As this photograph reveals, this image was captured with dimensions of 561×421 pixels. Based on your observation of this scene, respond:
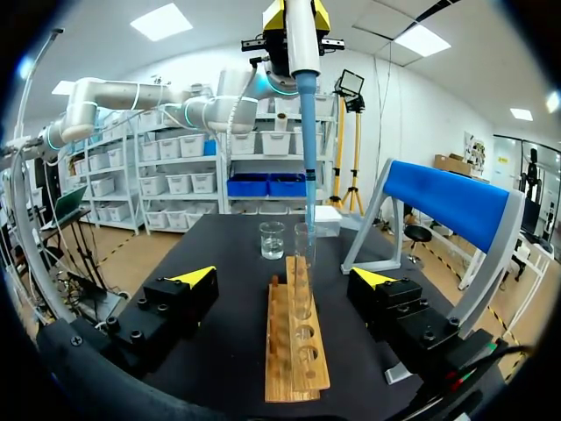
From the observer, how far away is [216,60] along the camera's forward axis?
6.057 feet

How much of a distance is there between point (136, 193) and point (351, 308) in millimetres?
2825

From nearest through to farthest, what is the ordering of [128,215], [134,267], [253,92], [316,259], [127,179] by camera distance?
[253,92] < [316,259] < [134,267] < [127,179] < [128,215]

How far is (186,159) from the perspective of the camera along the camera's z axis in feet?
5.68

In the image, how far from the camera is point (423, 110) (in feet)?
7.03

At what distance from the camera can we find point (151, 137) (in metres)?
2.00

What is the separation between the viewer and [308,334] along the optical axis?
0.567 feet

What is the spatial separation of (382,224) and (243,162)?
215.8 centimetres

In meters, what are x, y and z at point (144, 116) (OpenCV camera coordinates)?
(-1.672, -1.060, 1.542)

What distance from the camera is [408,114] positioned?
7.121 feet

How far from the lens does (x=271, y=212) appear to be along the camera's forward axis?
7.090 feet

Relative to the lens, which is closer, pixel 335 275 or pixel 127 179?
pixel 335 275

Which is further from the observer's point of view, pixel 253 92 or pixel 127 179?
pixel 127 179

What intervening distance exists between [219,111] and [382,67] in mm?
2946

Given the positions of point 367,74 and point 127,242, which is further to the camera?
point 367,74

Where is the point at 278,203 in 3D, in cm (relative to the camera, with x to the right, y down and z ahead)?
(-7.2, -1.5, 221.8)

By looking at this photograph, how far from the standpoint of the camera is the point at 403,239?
6.583 feet

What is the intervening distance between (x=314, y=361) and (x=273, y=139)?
5.668 feet

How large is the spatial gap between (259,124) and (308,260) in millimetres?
2161

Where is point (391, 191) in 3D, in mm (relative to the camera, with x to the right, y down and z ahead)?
(203, -26, 308)

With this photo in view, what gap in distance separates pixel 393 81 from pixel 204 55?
282.7cm

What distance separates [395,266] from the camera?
396 millimetres

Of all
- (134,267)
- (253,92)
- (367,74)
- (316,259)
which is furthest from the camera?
(367,74)
